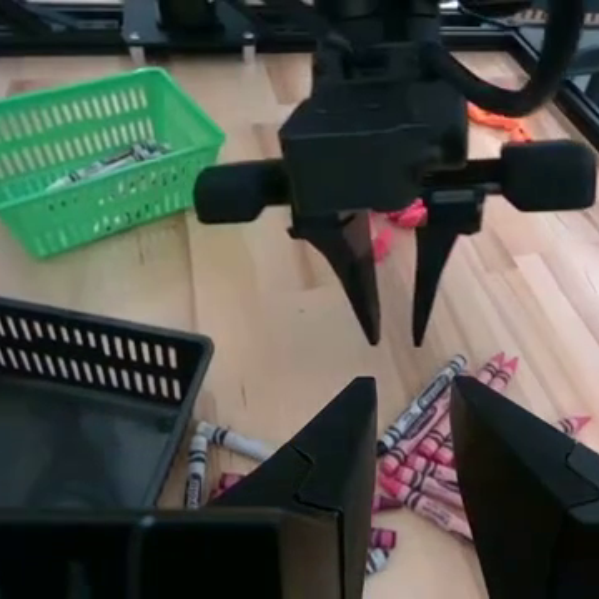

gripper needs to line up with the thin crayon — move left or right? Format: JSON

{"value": "right"}

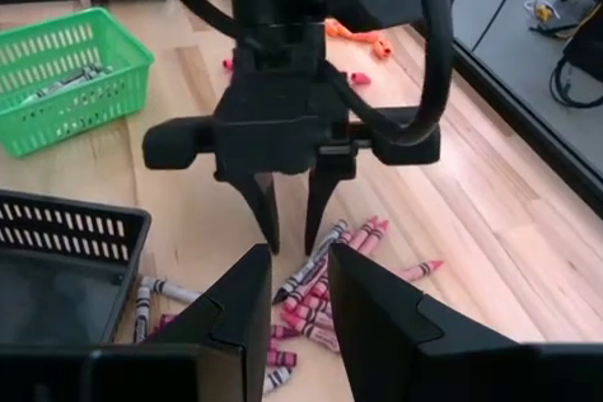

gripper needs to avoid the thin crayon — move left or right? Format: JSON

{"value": "right"}

